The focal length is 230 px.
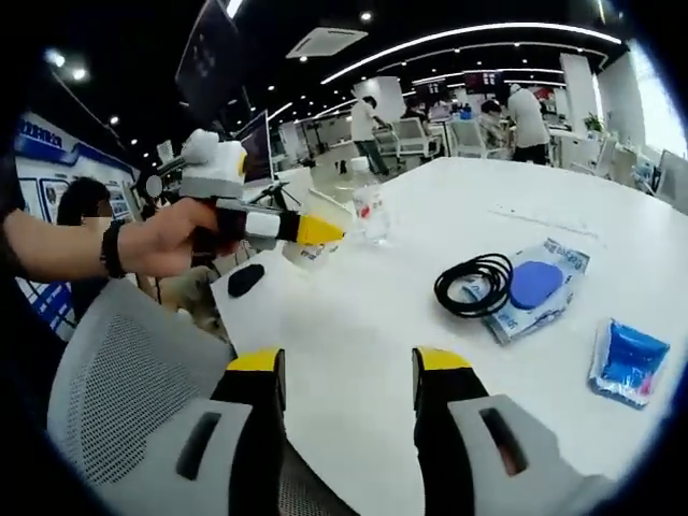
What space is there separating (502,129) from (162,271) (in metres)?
2.856

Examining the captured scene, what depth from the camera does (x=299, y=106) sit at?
4.785m

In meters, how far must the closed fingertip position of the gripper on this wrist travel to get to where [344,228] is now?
0.140

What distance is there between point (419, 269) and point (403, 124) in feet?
9.263

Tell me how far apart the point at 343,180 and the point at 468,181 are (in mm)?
3861

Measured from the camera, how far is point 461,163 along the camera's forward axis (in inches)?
33.88

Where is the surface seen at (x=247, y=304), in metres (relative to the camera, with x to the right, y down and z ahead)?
(-0.191, 0.097, 0.399)

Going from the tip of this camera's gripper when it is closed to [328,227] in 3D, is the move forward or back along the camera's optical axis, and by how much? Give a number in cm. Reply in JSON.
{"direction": "forward", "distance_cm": 9.3}

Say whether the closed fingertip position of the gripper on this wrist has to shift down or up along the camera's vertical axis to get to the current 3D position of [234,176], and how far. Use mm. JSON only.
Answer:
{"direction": "up", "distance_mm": 132}

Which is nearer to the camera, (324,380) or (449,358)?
(449,358)

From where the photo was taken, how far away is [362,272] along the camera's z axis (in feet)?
1.284

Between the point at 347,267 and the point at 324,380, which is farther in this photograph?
the point at 347,267

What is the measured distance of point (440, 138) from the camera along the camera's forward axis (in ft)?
9.189

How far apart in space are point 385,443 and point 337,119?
18.741ft

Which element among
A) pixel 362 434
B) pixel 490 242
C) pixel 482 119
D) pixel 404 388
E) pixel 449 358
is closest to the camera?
pixel 449 358

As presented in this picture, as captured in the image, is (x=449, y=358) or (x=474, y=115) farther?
(x=474, y=115)

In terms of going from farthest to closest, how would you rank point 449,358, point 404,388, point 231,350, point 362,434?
1. point 231,350
2. point 404,388
3. point 362,434
4. point 449,358

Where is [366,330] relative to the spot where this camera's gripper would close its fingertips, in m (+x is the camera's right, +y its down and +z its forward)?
(0.012, 0.043, 0.154)

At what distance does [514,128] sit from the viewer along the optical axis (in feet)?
5.449

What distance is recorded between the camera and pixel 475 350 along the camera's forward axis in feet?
0.671

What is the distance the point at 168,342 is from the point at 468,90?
3394mm

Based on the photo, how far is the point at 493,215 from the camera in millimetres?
427

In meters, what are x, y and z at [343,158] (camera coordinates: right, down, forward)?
(-0.099, -2.156, 4.843)

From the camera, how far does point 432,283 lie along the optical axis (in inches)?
12.53

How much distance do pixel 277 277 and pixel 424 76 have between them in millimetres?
6035

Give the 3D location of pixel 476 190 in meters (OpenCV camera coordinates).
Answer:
(0.372, -0.182, 0.565)

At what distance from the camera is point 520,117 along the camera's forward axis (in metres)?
1.480
